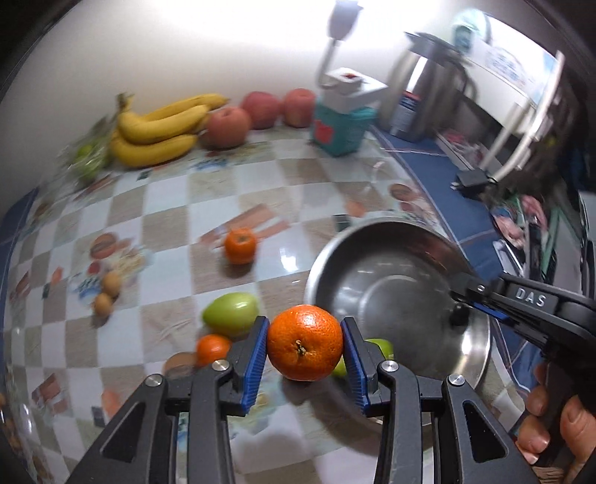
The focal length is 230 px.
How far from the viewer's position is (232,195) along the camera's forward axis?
0.280 meters

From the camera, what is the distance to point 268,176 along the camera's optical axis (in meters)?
0.304

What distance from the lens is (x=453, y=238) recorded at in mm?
307

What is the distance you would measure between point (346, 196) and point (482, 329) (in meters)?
0.259

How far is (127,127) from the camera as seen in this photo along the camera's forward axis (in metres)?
0.241

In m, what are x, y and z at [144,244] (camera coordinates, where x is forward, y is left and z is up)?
(0.231, 0.192, 0.021)

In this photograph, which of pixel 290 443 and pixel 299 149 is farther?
pixel 299 149

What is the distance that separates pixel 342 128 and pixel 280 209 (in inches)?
6.52

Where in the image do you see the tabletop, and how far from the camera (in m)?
[260, 185], 0.294 m

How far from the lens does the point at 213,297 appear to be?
0.714 ft

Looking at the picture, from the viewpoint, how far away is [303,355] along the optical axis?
9.6cm

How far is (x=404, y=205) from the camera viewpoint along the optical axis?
0.317 metres

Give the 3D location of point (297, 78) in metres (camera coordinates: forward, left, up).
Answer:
(0.368, 0.011, 0.386)

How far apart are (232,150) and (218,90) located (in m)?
0.169

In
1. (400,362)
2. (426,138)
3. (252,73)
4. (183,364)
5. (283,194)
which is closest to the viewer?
(183,364)

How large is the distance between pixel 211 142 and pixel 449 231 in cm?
40.8

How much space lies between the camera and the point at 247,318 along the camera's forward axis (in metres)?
0.182

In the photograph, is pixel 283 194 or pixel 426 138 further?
pixel 426 138
